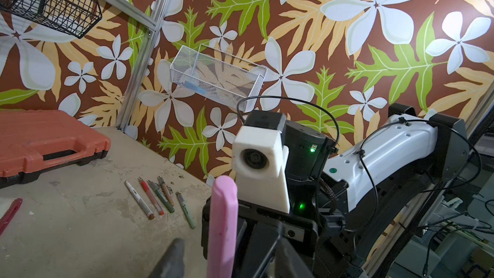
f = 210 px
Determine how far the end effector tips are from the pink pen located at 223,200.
The pink pen located at 223,200 is 0.025m away.
